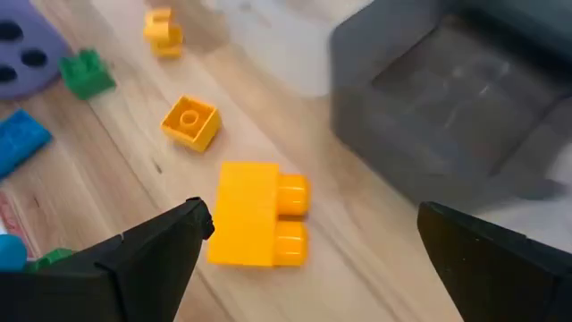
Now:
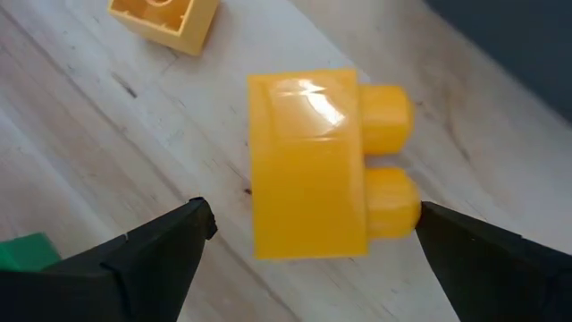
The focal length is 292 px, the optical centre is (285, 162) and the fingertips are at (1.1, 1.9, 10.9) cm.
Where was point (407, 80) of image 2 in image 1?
[324, 177]
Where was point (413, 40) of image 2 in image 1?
[328, 154]
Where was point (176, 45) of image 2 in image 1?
[191, 146]
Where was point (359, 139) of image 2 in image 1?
[275, 203]
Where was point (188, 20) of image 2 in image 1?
[200, 133]
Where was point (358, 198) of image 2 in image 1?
[270, 234]
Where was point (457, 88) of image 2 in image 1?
[354, 184]
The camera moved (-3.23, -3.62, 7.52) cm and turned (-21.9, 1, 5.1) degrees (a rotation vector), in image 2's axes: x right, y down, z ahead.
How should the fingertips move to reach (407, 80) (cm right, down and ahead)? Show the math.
Match in image 1: (324, 177)
Lens distortion: small
Corrected for the turn = (324, 177) rotated by (21.9, -1, -5.1) degrees = (317, 58)
Disparity in x = 317 - 407 = -90 px
Pixels from centre = 317 - 285 = 32 px
Depth = (focal length * move right - pixels from centre * move ahead) / disparity = (292 * (-3.23) - 32 * 7.52) / (-90) = (-943.16 - 240.64) / (-90) = -1183.8 / (-90) = 13.2 cm
Right of the camera = (x - centre x) * depth / focal length = (407 - 285) * 13.2 / 292 = 5.5 cm
Down from the camera = (y - centre y) * depth / focal length = (80 - 162) * 13.2 / 292 = -3.7 cm
Offset = (right, down, depth) - fingertips = (5.5, -3.7, 13.2) - (1.1, 1.9, 10.9) = (4.4, -5.6, 2.3) cm
Would the fingertips close on that exact spot? no
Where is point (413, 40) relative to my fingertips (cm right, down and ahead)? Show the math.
Match in image 1: (328, 154)
Lens distortion: small
Corrected for the turn = (328, 154) rotated by (21.9, -1, -5.1) degrees = (320, 31)
Disparity in x = 320 - 413 = -93 px
Pixels from centre = 320 - 285 = 35 px
Depth = (focal length * move right - pixels from centre * move ahead) / disparity = (292 * (-3.23) - 35 * 7.52) / (-93) = (-943.16 - 263.2) / (-93) = -1206.36 / (-93) = 13.0 cm
Right of the camera = (x - centre x) * depth / focal length = (413 - 285) * 13.0 / 292 = 5.7 cm
Down from the camera = (y - centre y) * depth / focal length = (40 - 162) * 13.0 / 292 = -5.4 cm
Offset = (right, down, depth) - fingertips = (5.7, -5.4, 13.0) - (1.1, 1.9, 10.9) = (4.6, -7.3, 2.1) cm
Would the fingertips close on that exact spot? no
